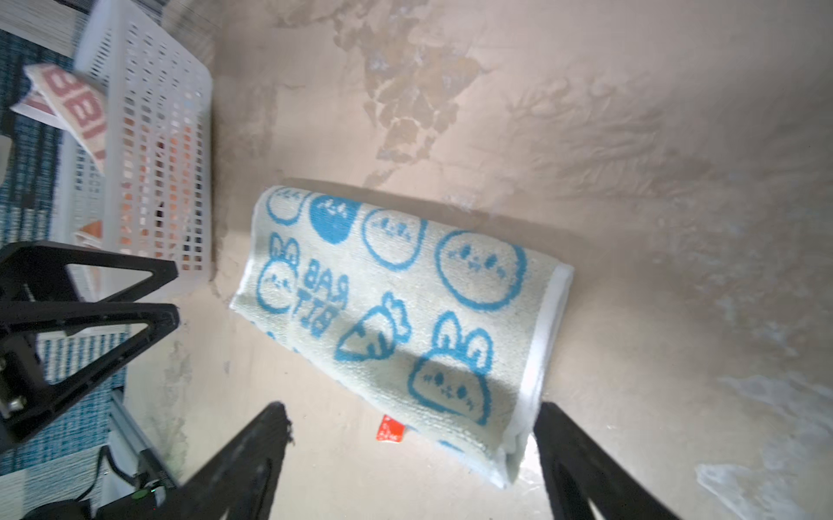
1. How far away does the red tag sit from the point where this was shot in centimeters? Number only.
20.1
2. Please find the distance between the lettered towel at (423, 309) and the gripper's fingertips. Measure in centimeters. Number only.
9.0
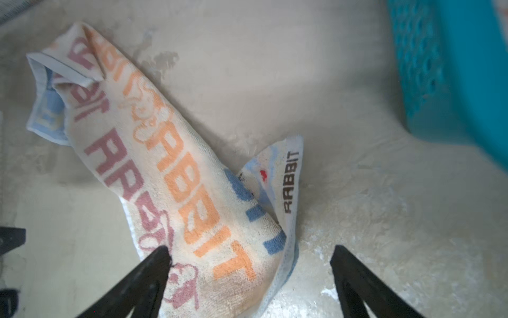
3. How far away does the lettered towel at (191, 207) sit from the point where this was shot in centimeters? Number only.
17.9
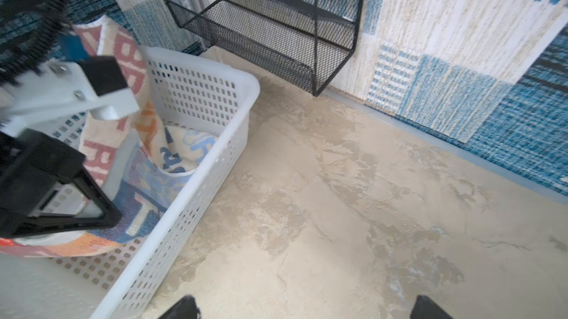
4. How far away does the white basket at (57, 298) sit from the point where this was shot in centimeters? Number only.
24.6
